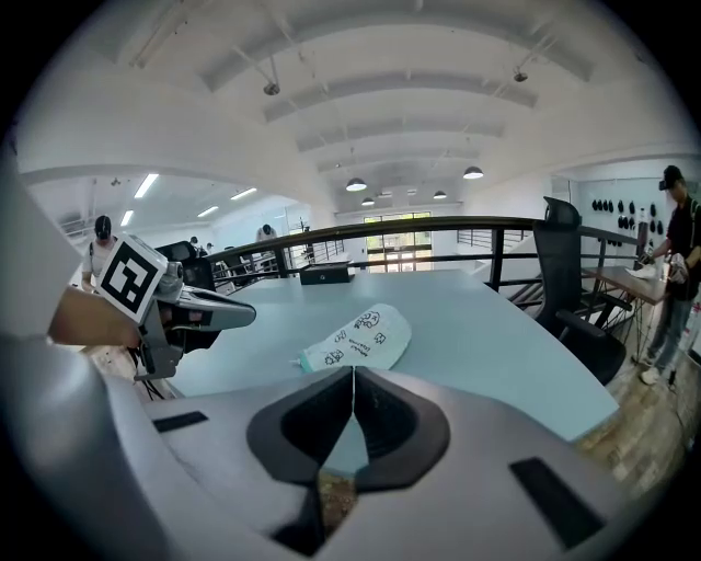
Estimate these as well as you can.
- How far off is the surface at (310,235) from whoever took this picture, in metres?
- 0.972 metres
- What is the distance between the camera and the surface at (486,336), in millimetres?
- 287 millimetres
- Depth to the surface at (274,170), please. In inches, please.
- 130.5 inches
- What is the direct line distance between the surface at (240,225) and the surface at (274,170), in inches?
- 107.6 inches
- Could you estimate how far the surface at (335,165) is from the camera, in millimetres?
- 4754 millimetres
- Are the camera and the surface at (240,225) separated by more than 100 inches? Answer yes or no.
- Yes
